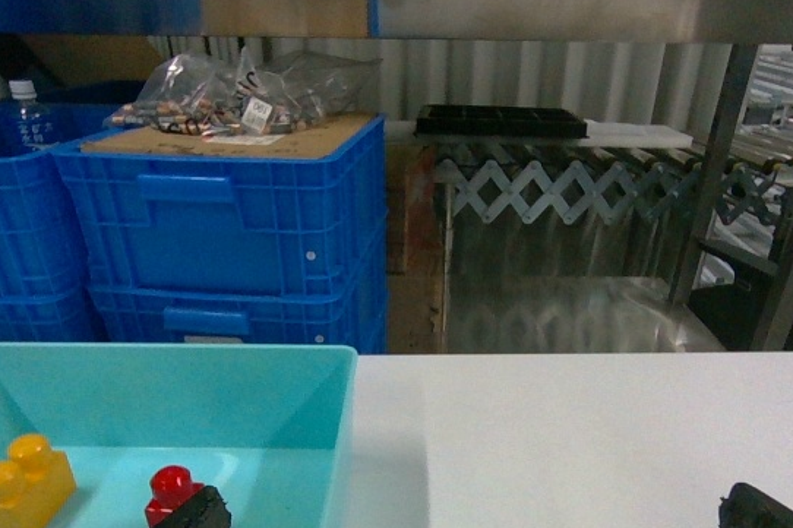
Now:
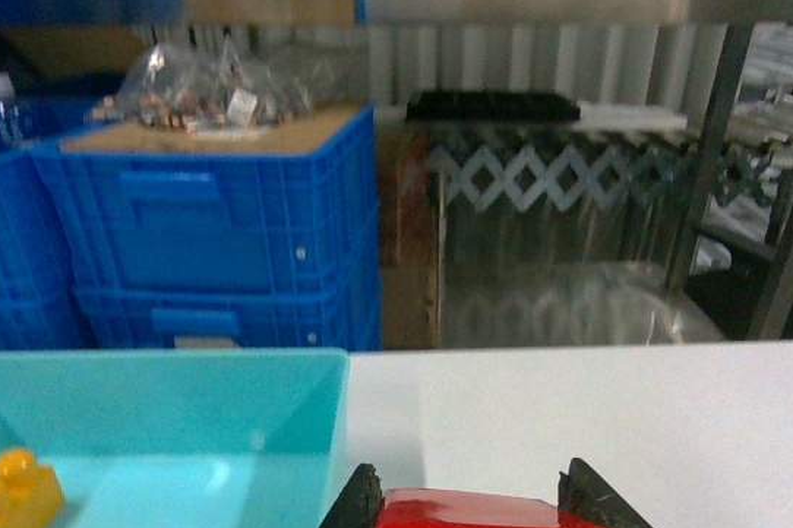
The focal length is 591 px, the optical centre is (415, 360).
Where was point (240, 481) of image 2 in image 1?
[247, 475]
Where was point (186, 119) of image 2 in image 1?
[202, 125]
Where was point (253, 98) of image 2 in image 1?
[268, 107]
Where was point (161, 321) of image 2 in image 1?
[172, 319]
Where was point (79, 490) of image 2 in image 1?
[90, 477]
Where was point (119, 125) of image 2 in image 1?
[137, 129]
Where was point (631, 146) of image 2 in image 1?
[637, 163]
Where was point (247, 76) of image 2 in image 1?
[263, 86]
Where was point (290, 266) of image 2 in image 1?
[300, 268]
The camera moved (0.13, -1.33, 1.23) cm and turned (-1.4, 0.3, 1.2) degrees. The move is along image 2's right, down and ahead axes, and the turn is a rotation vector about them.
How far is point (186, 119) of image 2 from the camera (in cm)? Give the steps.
Same point in image 1: (202, 125)
Lens distortion: small
Corrected for the turn = (202, 125) rotated by (1.4, -0.3, -1.2) degrees = (191, 112)
Shift in y = 112 − 119 = -7 px, too small to triangulate
Depth ≈ 77.9 cm
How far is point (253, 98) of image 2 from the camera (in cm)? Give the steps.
Same point in image 1: (268, 107)
Lens distortion: small
Corrected for the turn = (268, 107) rotated by (1.4, -0.3, -1.2) degrees = (258, 93)
Shift in x = 258 − 253 = 5 px, too small to triangulate
Depth ≈ 79.0 cm
